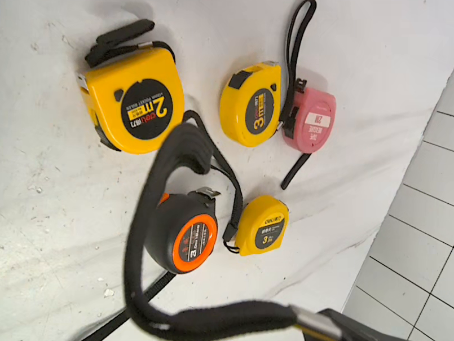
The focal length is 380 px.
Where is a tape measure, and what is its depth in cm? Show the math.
Position in the image: (133, 96)
Edge pixels: (87, 108), (178, 73)
Size in pixels = sqrt((178 - 87)^2 + (108 - 73)^2) = 97 px
True size ≈ 5.9 cm
Depth = focal length * true size / size in pixels = 380 * 5.9 / 97 = 23.1 cm
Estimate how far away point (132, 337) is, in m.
0.343
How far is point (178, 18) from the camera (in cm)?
25.5
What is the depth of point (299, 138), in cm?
36.2
